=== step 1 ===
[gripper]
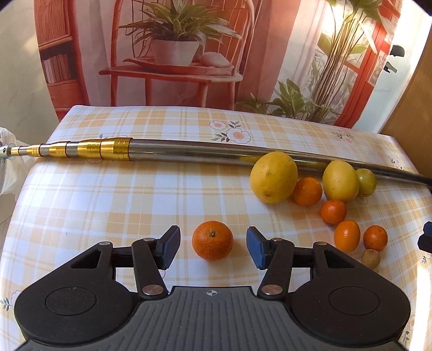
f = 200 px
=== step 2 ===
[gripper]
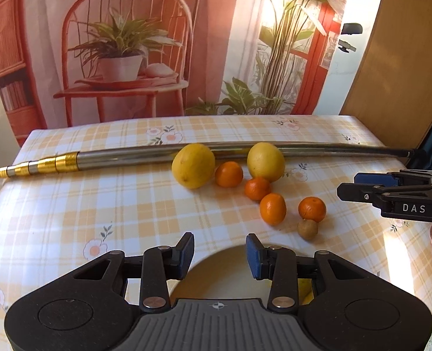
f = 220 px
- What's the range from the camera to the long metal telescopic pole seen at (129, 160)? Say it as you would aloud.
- thirty centimetres
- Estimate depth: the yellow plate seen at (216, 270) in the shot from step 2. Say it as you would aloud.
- twenty centimetres
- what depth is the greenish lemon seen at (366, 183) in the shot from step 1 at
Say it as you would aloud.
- twenty-four centimetres
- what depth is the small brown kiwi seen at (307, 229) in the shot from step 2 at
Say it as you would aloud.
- twenty-five centimetres
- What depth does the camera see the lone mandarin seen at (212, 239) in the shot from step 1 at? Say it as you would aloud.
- seventeen centimetres
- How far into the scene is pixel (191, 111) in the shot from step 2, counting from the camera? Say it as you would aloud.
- seventy-four centimetres
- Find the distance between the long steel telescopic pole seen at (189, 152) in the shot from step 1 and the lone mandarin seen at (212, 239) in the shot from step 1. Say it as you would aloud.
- twelve centimetres
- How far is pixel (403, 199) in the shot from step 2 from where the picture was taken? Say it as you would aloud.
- twelve centimetres
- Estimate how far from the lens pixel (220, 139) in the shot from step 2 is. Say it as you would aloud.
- thirty-nine centimetres
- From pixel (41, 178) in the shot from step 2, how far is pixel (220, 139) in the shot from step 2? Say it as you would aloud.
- thirty-two centimetres
